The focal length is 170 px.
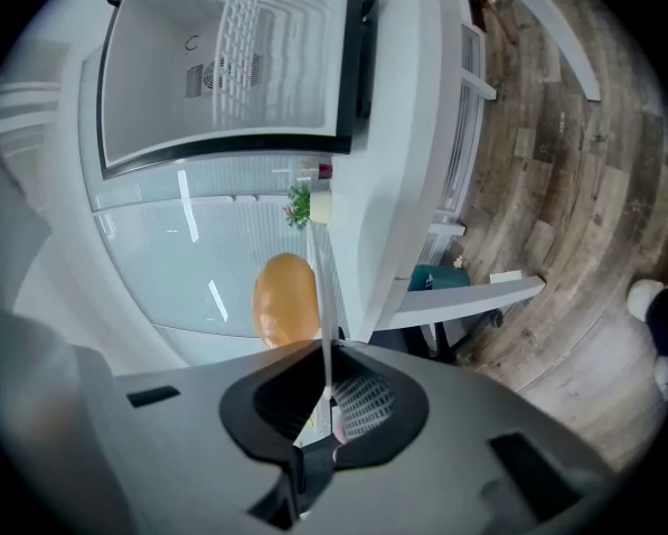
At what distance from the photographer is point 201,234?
2.274 ft

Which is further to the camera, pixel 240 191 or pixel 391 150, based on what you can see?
pixel 240 191

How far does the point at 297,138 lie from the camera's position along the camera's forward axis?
0.167m

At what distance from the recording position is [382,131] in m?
0.146

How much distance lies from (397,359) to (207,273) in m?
1.072

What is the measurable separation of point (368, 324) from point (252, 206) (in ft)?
2.241

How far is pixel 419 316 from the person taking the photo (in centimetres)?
28.0

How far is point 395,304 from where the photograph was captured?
0.255 metres

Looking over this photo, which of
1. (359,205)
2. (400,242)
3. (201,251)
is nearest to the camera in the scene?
(400,242)

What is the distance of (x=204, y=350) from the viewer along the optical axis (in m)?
1.343

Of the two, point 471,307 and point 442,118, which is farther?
point 471,307

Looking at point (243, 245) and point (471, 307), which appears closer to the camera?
point (471, 307)

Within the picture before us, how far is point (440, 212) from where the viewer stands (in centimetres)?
76.6

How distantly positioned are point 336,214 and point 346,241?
6.25 inches

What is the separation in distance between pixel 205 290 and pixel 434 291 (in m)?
1.175

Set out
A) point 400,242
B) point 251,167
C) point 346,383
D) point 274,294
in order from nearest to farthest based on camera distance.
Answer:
1. point 346,383
2. point 274,294
3. point 400,242
4. point 251,167

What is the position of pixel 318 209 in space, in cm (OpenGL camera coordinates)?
(-5.5, 20.4, -57.0)

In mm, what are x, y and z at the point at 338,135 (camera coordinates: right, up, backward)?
(7, 160, -170)

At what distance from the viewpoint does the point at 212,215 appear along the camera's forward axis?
649mm

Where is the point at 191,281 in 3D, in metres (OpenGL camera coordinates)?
(-0.877, -0.100, -0.849)

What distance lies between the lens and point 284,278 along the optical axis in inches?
4.97

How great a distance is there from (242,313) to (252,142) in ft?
3.743

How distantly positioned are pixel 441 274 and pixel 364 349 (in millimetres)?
800
